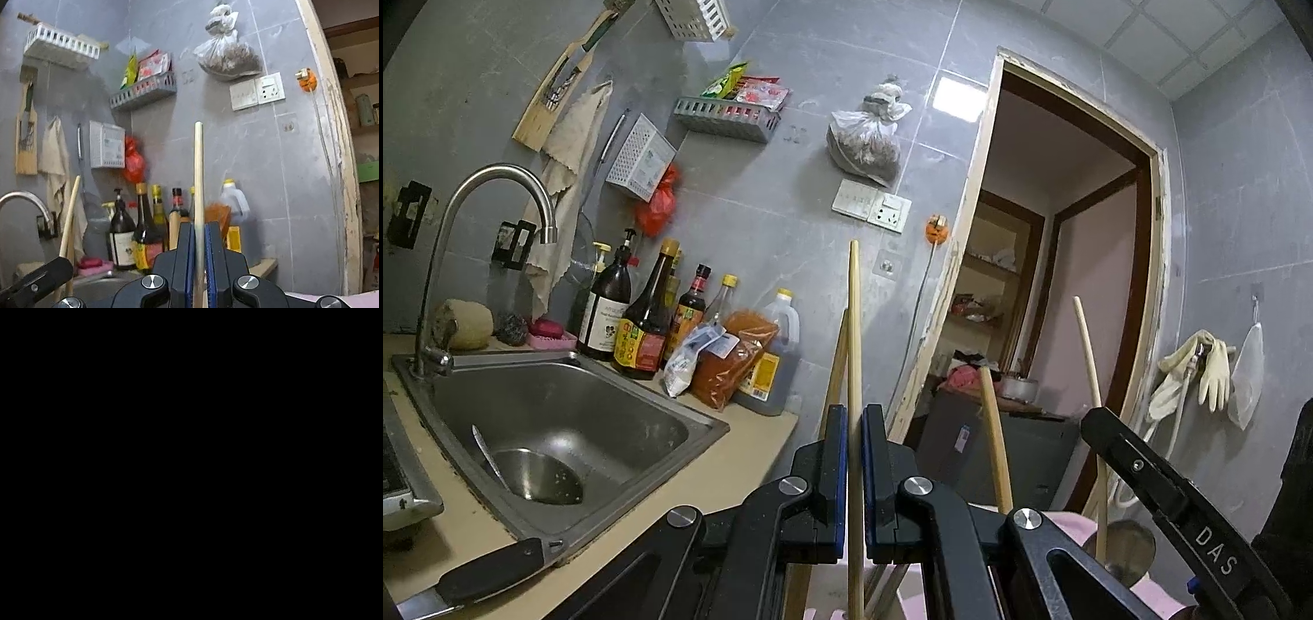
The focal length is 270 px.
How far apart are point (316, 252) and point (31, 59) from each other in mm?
1067

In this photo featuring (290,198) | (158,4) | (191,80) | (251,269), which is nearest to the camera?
(251,269)

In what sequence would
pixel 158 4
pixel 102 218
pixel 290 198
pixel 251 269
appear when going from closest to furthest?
pixel 251 269 < pixel 290 198 < pixel 102 218 < pixel 158 4

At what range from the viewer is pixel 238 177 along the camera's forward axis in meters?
0.810

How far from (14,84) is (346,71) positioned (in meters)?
2.081

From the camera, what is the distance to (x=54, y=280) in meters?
0.146

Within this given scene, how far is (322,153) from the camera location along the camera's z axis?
677 mm

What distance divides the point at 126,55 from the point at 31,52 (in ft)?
1.601

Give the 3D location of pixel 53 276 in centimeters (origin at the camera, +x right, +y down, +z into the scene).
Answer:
(-9.1, 8.0, 14.8)

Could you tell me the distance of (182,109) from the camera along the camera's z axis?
952 mm

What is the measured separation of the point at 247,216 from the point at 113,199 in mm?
497

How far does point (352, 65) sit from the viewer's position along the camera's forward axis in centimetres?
175.7

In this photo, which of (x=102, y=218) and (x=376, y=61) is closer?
(x=102, y=218)

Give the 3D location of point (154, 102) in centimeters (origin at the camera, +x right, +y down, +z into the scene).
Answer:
(-13.5, -20.1, 103.1)

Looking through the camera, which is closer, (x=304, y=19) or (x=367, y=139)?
(x=304, y=19)

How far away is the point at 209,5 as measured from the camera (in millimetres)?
918

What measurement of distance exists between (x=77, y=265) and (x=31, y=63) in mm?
669

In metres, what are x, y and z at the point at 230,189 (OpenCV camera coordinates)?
(0.114, 0.101, 0.752)

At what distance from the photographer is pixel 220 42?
78.2 cm

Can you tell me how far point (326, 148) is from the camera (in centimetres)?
67.2

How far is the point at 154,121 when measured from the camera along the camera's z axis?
1.027 meters

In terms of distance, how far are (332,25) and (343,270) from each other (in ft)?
6.192
